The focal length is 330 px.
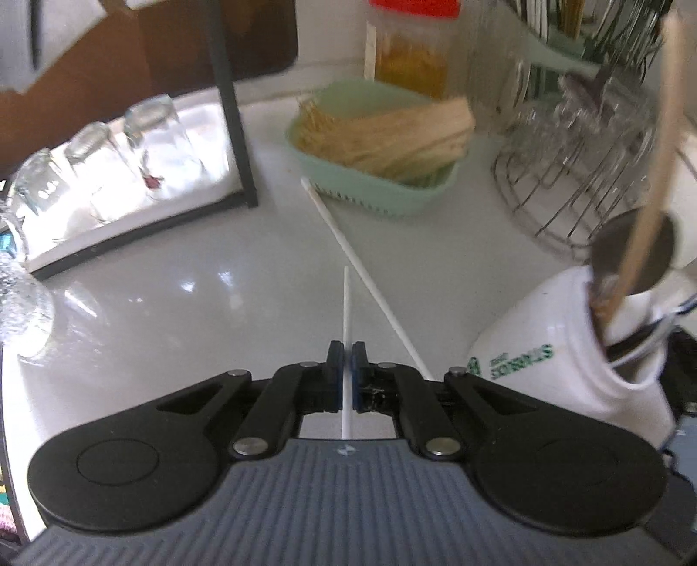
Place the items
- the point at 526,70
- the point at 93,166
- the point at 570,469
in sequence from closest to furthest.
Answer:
the point at 570,469 → the point at 93,166 → the point at 526,70

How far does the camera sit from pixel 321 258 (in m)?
0.256

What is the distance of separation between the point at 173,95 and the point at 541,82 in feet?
1.261

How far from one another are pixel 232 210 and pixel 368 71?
0.202 meters

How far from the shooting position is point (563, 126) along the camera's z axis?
228mm

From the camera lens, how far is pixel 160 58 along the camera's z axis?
0.638 feet

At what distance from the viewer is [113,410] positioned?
0.184 metres

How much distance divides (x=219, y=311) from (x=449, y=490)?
0.708ft

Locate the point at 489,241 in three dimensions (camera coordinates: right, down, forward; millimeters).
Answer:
(128, -30, 277)

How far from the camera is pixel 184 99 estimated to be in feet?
1.017

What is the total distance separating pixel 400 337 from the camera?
0.759 feet

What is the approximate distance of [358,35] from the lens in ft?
1.012

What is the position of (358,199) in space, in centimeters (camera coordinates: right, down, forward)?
(0.9, -6.0, 25.7)

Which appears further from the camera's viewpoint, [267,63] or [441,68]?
[441,68]

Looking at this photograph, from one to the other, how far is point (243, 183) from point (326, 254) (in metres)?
0.089

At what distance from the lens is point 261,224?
0.268 metres

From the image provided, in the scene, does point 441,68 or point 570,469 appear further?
point 441,68

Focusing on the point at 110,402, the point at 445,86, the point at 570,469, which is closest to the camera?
the point at 570,469

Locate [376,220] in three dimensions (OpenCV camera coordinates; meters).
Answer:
(0.025, -0.046, 0.277)

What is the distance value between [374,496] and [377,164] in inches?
9.21

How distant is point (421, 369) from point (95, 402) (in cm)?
25.4

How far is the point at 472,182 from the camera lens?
1.019 feet

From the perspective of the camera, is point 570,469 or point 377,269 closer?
point 570,469
